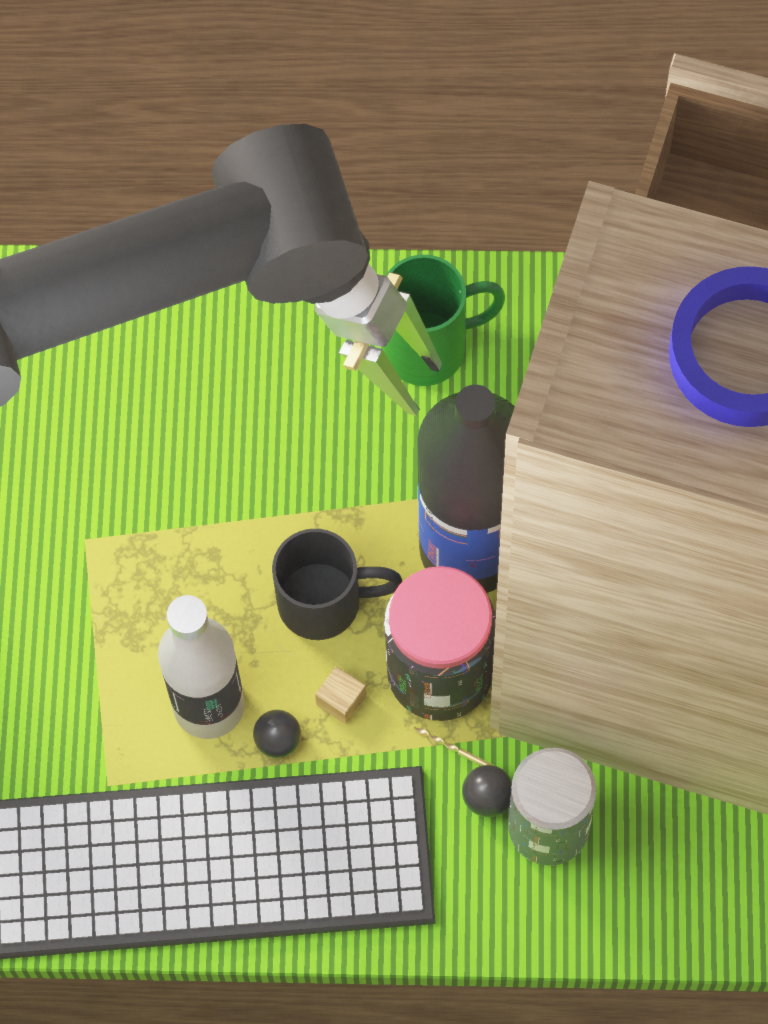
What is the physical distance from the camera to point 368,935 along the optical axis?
7.874 feet

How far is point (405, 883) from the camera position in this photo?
239.8 centimetres

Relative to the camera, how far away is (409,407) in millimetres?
2380

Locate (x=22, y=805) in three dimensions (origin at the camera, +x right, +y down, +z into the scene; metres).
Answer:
(-0.295, 0.240, 2.429)

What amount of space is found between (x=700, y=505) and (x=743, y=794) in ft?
1.94

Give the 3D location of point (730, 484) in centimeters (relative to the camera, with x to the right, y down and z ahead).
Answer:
(21.6, -1.7, 185.1)

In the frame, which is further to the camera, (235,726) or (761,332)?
(235,726)

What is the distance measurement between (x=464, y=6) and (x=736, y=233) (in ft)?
6.04

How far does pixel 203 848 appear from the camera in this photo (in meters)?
2.41

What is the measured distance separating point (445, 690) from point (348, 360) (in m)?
0.28

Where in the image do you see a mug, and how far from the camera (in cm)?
[323, 583], 250.4 cm

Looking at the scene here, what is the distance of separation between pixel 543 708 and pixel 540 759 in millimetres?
49

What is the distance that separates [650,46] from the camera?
3.67 m

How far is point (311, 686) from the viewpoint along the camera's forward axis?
97.47 inches

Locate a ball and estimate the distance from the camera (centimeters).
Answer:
(487, 790), 239.8 centimeters

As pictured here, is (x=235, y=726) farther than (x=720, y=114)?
Yes

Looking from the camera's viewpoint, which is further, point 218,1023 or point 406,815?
point 218,1023

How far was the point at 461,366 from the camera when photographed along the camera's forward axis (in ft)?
8.46

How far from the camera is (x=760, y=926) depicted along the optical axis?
2397mm
